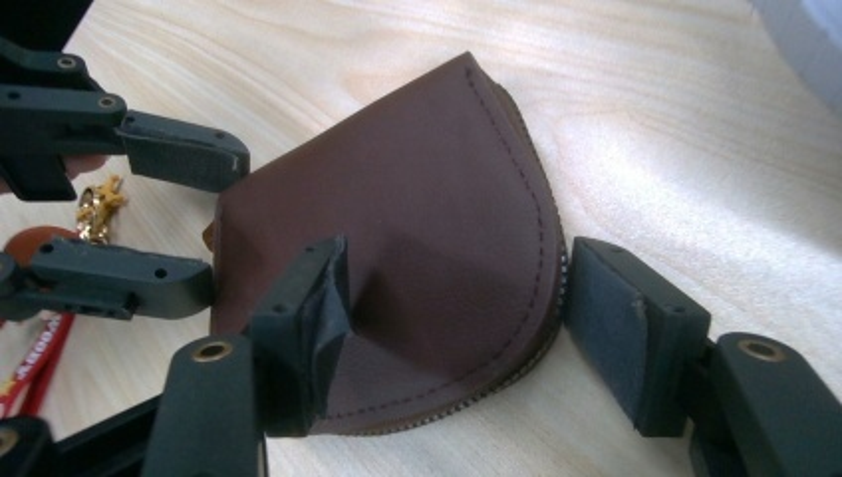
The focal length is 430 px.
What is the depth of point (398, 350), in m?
0.100
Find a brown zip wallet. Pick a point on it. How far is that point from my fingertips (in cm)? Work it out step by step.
Where the fingertips would meet: pixel (454, 263), depth ≈ 11.2 cm
Brown zip wallet: pixel (420, 179), depth ≈ 10.8 cm
Ahead = object depth - fingertip depth = 10.8 - 11.2 = -0.4 cm
Right of the fingertips ≈ -0.9 cm
Down from the fingertips ≈ -2.1 cm
Distance = sqrt(ahead^2 + right^2 + down^2) = sqrt((-0.4)^2 + (-0.9)^2 + (-2.1)^2) = 2.3 cm
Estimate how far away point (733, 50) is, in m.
0.108
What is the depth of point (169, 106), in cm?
22.7
